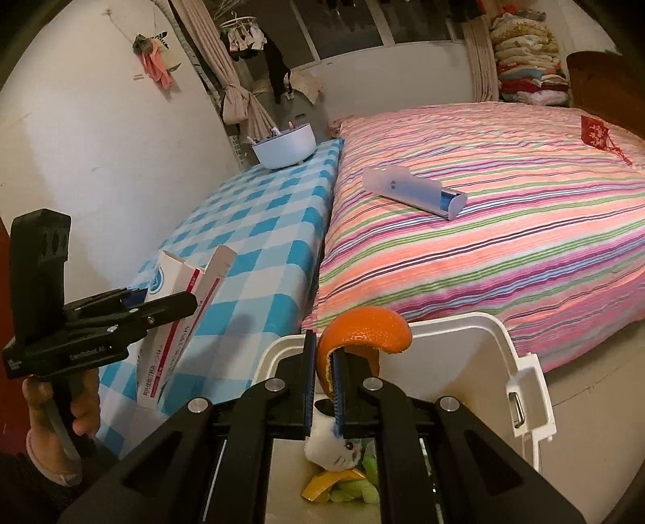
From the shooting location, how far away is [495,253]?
22.2cm

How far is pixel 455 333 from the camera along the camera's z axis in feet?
0.57

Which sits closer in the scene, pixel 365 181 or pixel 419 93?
pixel 365 181

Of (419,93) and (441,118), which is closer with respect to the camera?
(441,118)

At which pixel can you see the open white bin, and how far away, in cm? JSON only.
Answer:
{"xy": [500, 347], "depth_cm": 15.0}

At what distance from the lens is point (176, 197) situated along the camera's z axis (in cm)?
101.1

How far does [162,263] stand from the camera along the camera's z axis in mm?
152

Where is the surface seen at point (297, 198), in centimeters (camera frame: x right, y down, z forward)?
(-5.3, -16.2, 51.4)

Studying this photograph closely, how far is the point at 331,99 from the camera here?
212.0 centimetres

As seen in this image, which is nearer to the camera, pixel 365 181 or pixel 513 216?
pixel 513 216

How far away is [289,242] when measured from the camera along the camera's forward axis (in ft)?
1.22

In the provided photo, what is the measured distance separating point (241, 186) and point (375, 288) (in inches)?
28.85

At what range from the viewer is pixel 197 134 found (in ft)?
3.85

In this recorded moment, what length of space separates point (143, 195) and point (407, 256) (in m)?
1.06

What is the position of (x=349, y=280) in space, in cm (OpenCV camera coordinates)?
(3.1, 0.8, 27.8)

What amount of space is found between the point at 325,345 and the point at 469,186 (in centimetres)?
34.3

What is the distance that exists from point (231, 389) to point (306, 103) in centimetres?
213.7

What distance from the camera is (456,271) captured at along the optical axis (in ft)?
0.77
